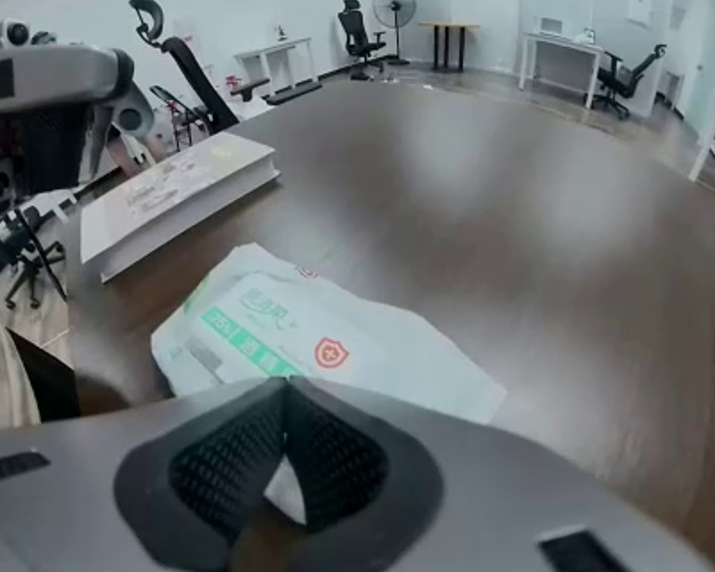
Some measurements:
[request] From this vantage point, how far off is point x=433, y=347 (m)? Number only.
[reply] 0.152
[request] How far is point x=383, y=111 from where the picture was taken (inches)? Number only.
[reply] 18.4
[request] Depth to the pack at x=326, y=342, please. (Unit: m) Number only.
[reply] 0.143
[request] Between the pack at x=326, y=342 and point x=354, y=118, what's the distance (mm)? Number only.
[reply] 463
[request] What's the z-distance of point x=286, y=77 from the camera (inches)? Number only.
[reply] 120.2
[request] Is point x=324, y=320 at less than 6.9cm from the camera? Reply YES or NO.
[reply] NO
